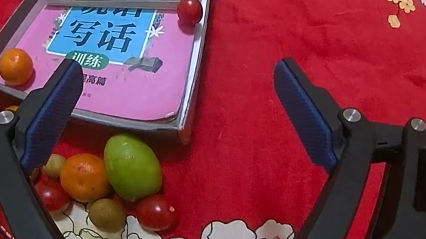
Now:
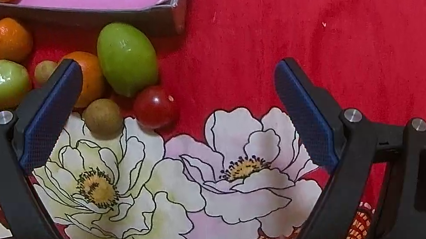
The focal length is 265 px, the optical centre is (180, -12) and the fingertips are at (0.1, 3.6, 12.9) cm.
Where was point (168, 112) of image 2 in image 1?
[168, 219]
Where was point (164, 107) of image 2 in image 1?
[165, 215]
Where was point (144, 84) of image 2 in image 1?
[147, 194]
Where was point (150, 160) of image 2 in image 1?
out of view
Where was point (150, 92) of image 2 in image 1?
[152, 202]
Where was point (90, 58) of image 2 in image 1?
[96, 162]
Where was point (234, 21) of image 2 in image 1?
[240, 138]
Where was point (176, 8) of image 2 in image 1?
[183, 129]
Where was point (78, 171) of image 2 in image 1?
out of view
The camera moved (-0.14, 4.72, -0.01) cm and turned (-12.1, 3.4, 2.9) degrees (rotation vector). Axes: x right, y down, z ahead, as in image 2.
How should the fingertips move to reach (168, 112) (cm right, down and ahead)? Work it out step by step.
Same point in image 1: (168, 219)
Lens distortion: too large to triangulate
Estimated depth ≈ 15.3 cm
Right of the camera ≈ -0.8 cm
Down from the camera ≈ 7.8 cm
Offset = (right, down, depth) - fingertips = (-0.8, 7.8, 15.3) - (0.1, 3.6, 12.9) = (-0.9, 4.2, 2.4) cm
Between the fingers? no
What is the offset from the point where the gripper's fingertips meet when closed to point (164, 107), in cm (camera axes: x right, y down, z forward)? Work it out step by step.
Same point in image 1: (165, 215)
Lens distortion: too large to triangulate
Estimated depth ≈ 15.3 cm
Right of the camera ≈ -1.0 cm
Down from the camera ≈ 7.5 cm
Offset = (right, down, depth) - fingertips = (-1.0, 7.5, 15.3) - (0.1, 3.6, 12.9) = (-1.1, 3.9, 2.4) cm
Between the fingers? no
